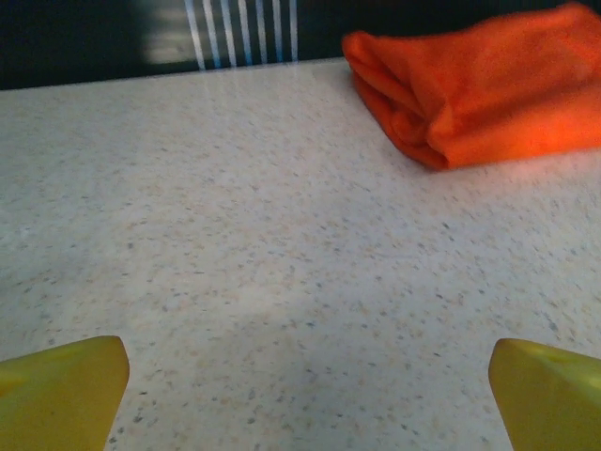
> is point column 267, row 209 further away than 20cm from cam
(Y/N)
Y.
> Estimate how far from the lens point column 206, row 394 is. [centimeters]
Approx. 18cm.
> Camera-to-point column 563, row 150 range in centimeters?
Approx. 29cm.
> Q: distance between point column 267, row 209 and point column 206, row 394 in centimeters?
Approx. 13cm.
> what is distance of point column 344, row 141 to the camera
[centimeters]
Approx. 32cm.
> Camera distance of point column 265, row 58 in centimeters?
Approx. 43cm.
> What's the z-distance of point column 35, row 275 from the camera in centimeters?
Approx. 22cm.
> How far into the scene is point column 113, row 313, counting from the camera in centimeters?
Approx. 21cm.
